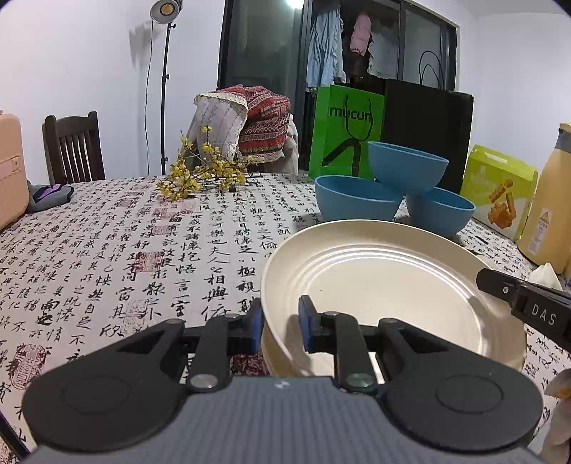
- Check whether the spot at (283, 134) lies at a greater depth than the spot at (193, 262). (yes/no)
- yes
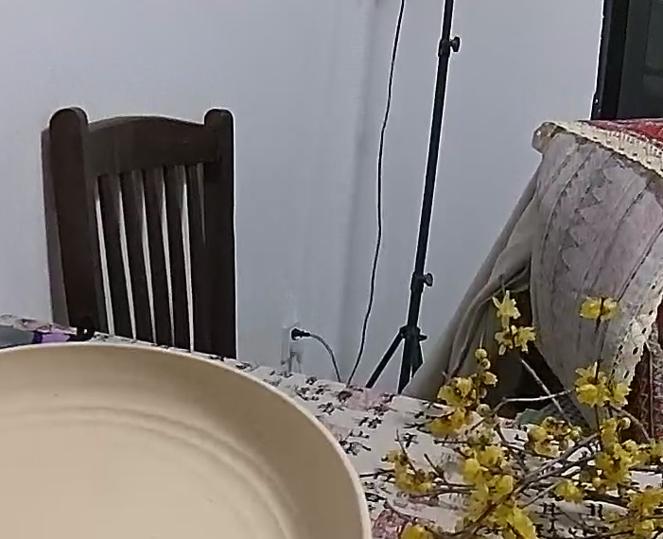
- Check whether the spot at (256, 438) lies at a greater depth than the spot at (324, 151). (yes/no)
- no
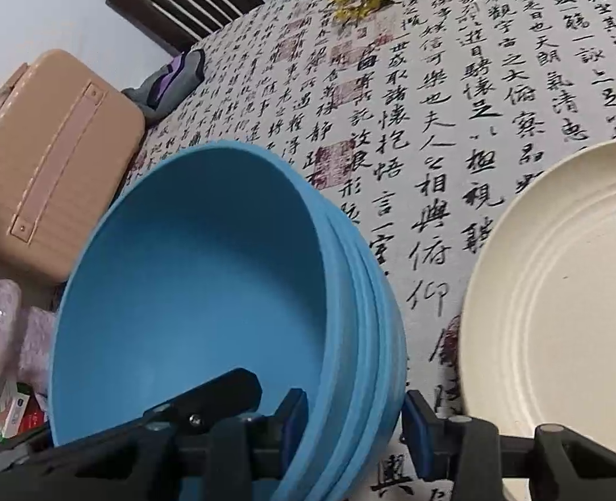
- Check whether the spot at (453, 94) lies at a greater depth than the spot at (449, 239). (yes/no)
- yes
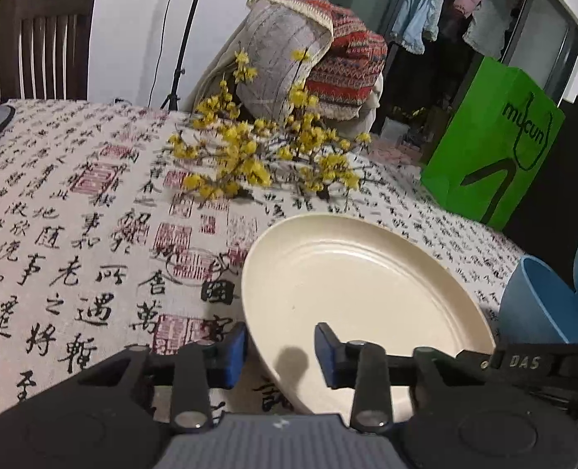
- Check whether the spot at (479, 54) lies at a greater depth than the spot at (40, 92). (yes/no)
- yes
